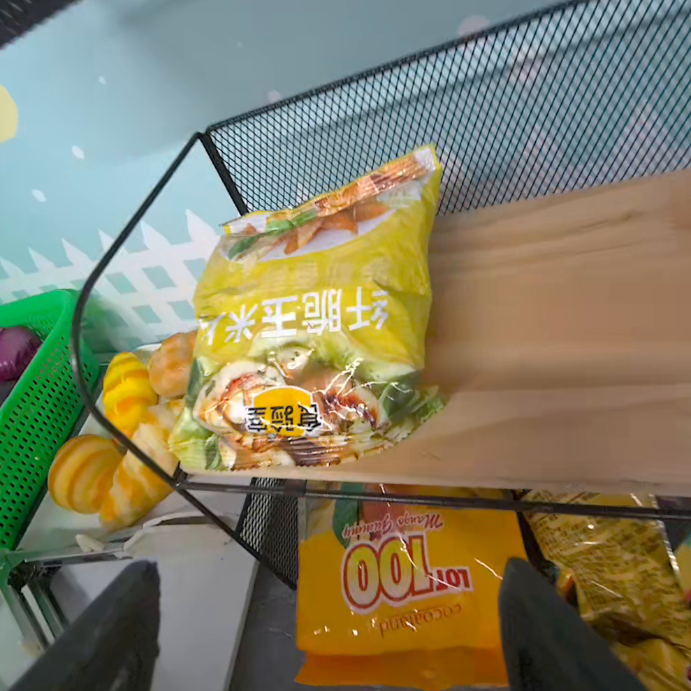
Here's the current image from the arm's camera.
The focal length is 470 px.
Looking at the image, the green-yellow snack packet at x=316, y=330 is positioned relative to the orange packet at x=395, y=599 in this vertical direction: up.
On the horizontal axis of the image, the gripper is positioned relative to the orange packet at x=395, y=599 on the left.
